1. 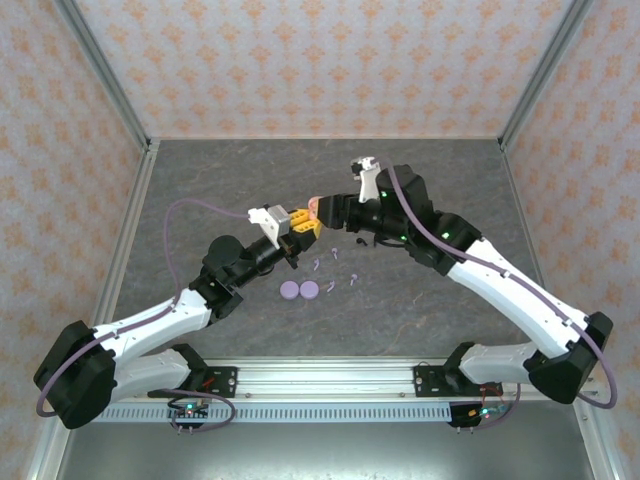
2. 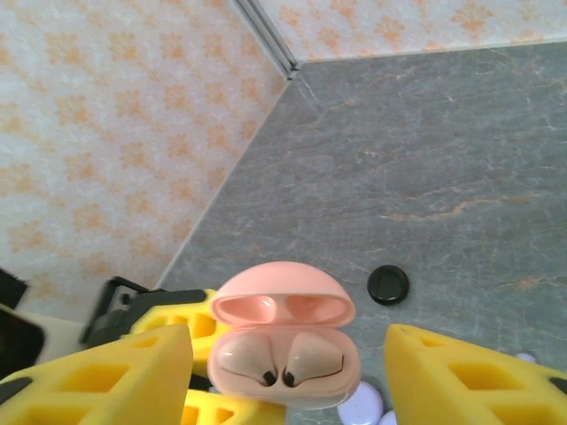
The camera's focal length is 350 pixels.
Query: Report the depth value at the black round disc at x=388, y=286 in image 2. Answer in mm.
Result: Relative to the camera, the black round disc at x=388, y=286 in image 2 sits at a depth of 405 mm.
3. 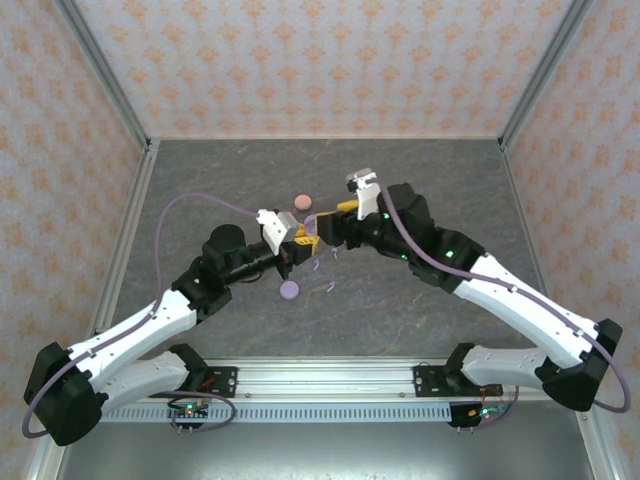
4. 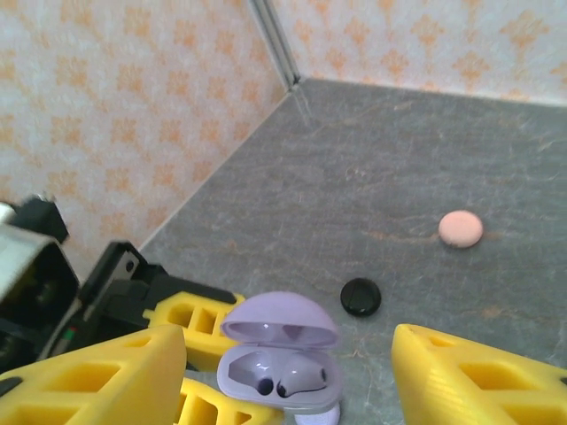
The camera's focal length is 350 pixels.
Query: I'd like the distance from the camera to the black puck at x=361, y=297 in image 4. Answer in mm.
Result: The distance from the camera to the black puck at x=361, y=297 in image 4 is 418 mm.
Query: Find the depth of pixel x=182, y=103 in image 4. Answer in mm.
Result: From where the picture was taken, pixel x=182, y=103 in image 4 is about 712 mm away.
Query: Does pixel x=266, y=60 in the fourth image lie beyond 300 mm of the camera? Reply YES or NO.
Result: YES.
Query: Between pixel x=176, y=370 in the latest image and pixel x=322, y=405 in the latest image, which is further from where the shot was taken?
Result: For pixel x=322, y=405 in the latest image versus pixel x=176, y=370 in the latest image, the deeper object is pixel x=322, y=405 in the latest image.
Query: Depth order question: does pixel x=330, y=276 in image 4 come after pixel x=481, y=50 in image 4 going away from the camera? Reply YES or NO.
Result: NO.
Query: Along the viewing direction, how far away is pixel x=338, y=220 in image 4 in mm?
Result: Pixel x=338, y=220 in image 4 lies at roughly 526 mm from the camera.
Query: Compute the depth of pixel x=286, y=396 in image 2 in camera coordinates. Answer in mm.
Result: Pixel x=286, y=396 in image 2 has a depth from the camera of 103 mm.
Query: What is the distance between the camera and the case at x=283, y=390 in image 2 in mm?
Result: The photo places the case at x=283, y=390 in image 2 at a depth of 103 mm.
